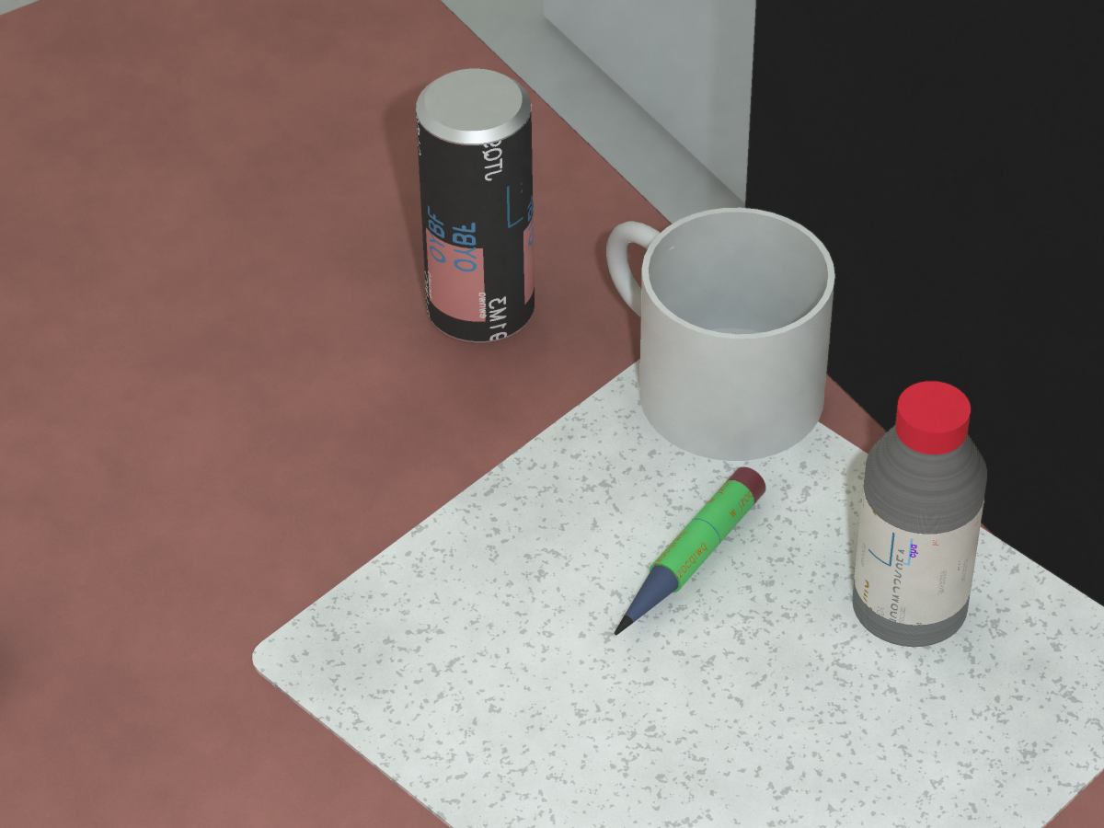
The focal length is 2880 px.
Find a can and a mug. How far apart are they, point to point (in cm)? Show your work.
Can: at (477, 204), depth ≈ 133.3 cm
Mug: at (730, 294), depth ≈ 138.4 cm
Offset in the image plane ≈ 12.7 cm
Depth offset = 138.4 − 133.3 = 5.1 cm
Distance = √(offset in the image plane² + depth offset²) = √(12.7² + 5.1²) = 13.7 cm
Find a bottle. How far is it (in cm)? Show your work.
Position in the image: (920, 520)
Edges: (861, 507), (980, 520)
Size in pixels = √((980 − 861)² + (520 − 507)²) = 120 px
Physical size ≈ 5.0 cm
Depth = focal length × physical size / size in pixels = 2880 × 5.0 / 120 = 120.0 cm
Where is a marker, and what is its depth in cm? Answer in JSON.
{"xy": [696, 542], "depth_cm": 128.7}
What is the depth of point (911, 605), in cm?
124.5
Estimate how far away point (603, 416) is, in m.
1.364
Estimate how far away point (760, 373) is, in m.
1.304
